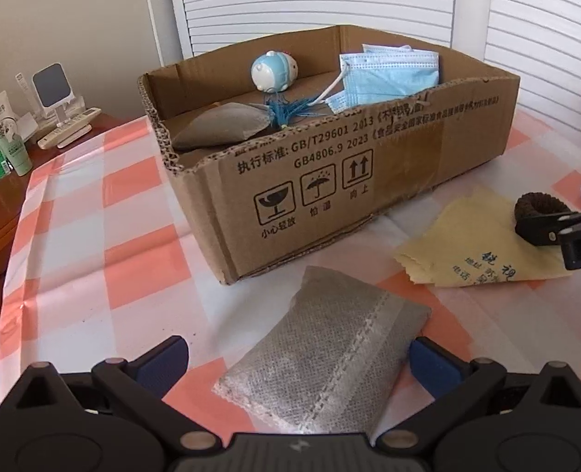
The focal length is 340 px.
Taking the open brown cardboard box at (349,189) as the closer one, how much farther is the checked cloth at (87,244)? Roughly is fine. roughly 4 centimetres
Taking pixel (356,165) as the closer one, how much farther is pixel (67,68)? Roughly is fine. roughly 48 centimetres
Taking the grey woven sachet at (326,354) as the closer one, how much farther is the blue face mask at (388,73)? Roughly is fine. roughly 13 centimetres
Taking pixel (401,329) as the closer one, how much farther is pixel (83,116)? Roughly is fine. roughly 39 centimetres
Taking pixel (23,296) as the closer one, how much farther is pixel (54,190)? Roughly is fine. roughly 10 centimetres
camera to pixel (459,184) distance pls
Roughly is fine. roughly 23 centimetres
